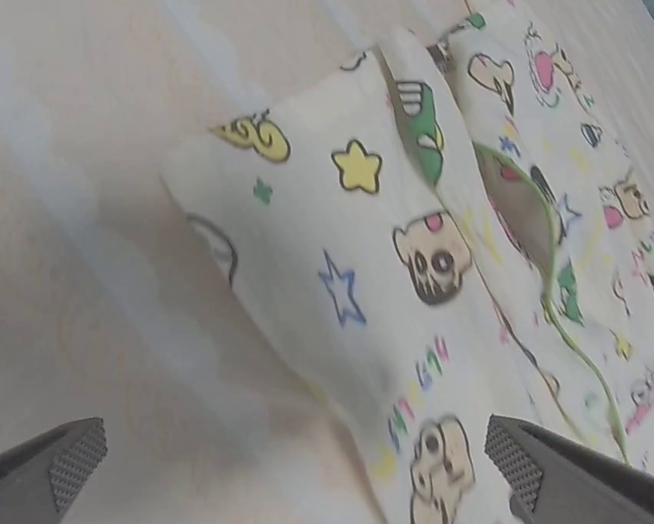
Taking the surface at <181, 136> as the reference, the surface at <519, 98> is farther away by 0.11 m.
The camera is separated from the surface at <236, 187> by 0.13 m.
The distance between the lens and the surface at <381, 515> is 0.13 m.
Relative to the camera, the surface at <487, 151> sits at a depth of 0.19 m.
